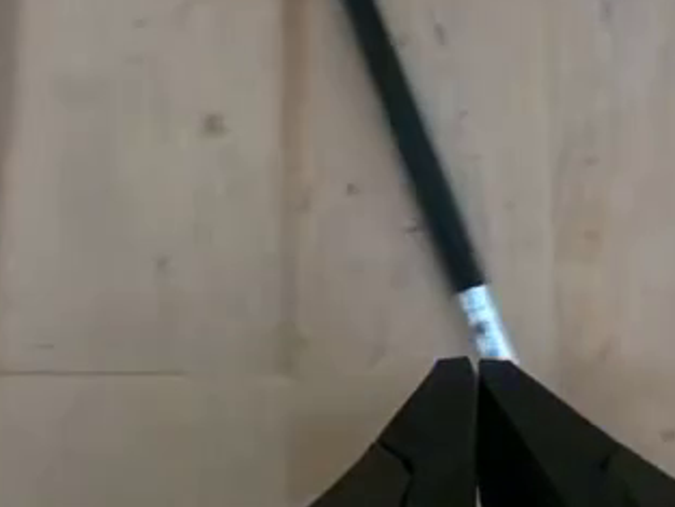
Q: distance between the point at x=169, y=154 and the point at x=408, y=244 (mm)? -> 43
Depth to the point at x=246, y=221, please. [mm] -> 120
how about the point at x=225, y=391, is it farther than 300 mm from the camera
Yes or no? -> No
